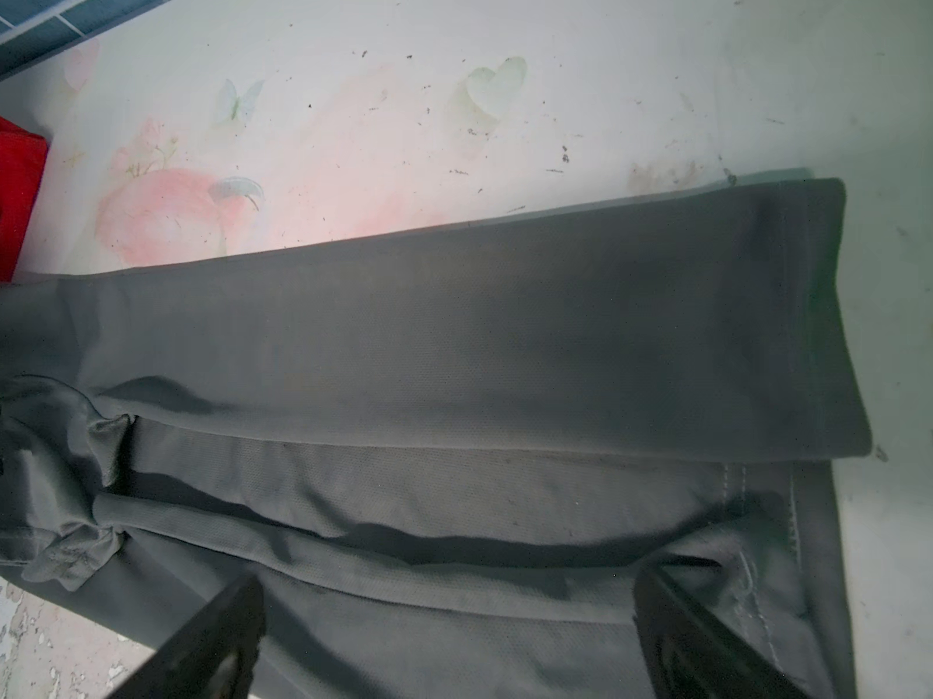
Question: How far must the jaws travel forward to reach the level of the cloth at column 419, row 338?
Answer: 12.8 cm.

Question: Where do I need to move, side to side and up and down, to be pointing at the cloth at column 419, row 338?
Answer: Left: 0.9 cm; up: 0.6 cm.

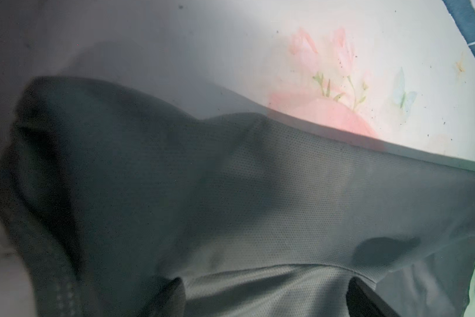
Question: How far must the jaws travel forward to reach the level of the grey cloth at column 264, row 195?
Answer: 3.4 cm.

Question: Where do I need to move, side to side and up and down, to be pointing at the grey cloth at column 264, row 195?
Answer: Right: 0.1 cm; up: 2.6 cm.

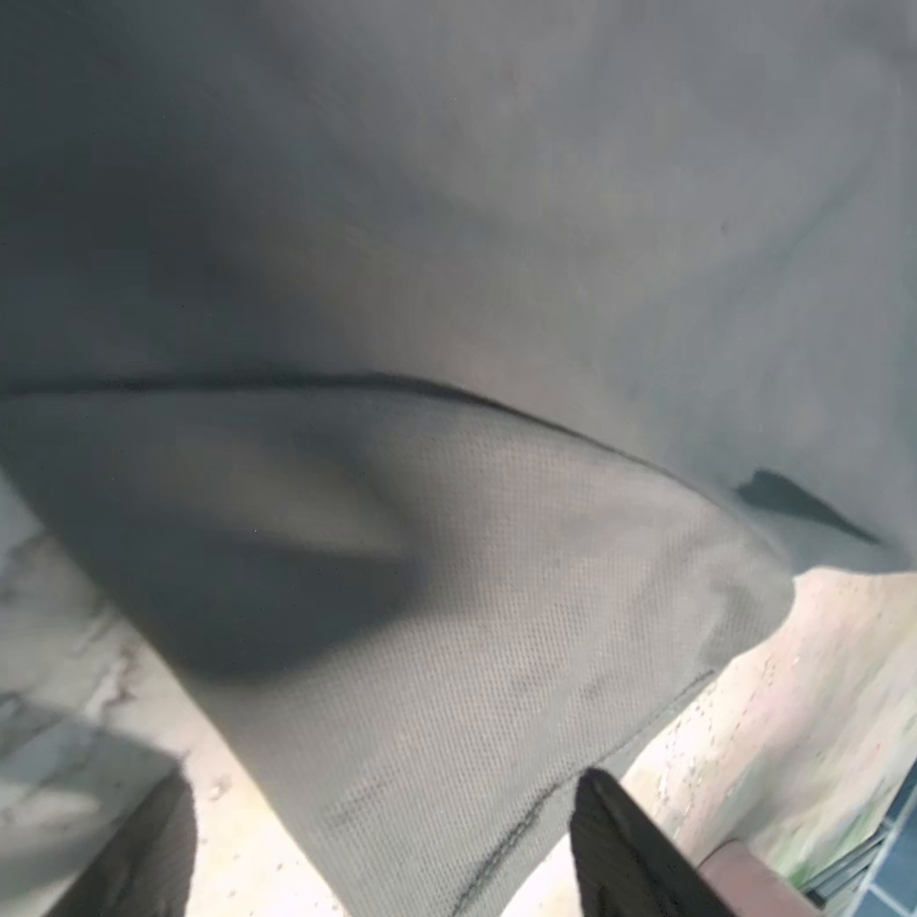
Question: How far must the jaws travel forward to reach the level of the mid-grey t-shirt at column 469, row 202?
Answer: 2.6 cm.

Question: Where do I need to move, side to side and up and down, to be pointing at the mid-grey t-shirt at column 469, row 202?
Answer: Right: 1.3 cm; up: 8.0 cm.

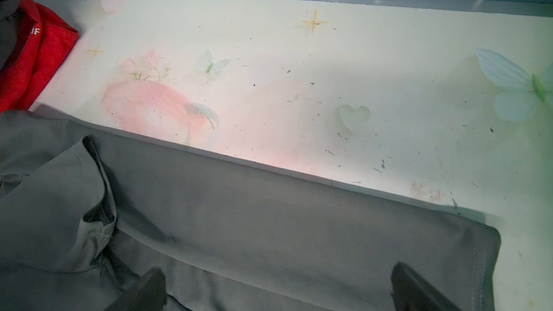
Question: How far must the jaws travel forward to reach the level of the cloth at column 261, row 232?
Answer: 11.5 cm.

